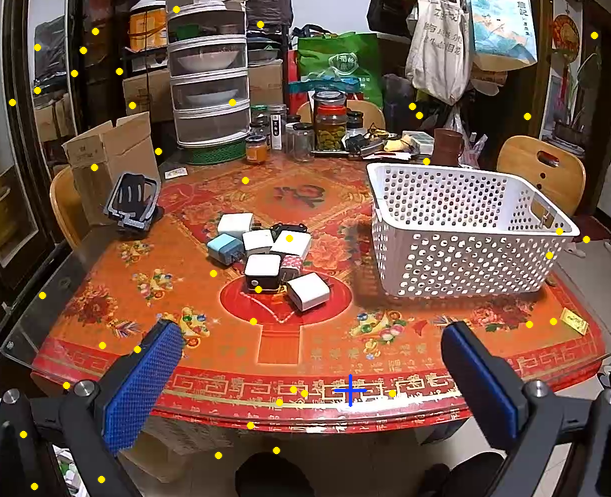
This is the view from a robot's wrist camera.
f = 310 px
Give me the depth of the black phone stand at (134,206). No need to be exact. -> 554 mm
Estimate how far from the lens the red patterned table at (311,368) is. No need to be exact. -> 331 mm
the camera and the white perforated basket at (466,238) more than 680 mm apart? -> no
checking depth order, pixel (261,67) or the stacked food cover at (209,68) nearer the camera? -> the stacked food cover at (209,68)
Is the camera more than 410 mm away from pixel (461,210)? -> yes
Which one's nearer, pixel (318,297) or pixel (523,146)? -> pixel (318,297)
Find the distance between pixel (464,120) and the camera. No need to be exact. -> 1060 mm
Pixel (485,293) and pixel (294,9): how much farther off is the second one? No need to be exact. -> 890 mm
